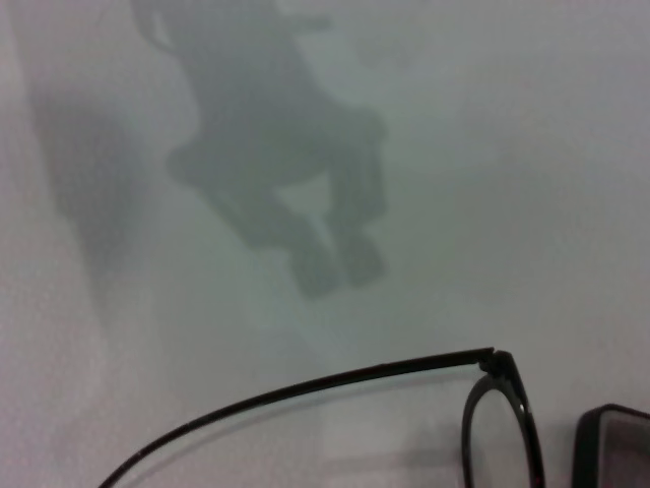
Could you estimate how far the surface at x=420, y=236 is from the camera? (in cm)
27.4 centimeters.
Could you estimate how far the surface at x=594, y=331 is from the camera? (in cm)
27.5 centimeters.
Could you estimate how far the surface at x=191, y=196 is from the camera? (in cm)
25.7 centimeters.
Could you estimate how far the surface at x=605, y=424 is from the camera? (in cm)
24.1 centimeters.
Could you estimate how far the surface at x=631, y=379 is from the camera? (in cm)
26.9 centimeters.
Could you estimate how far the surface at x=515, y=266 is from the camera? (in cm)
27.9 centimeters.
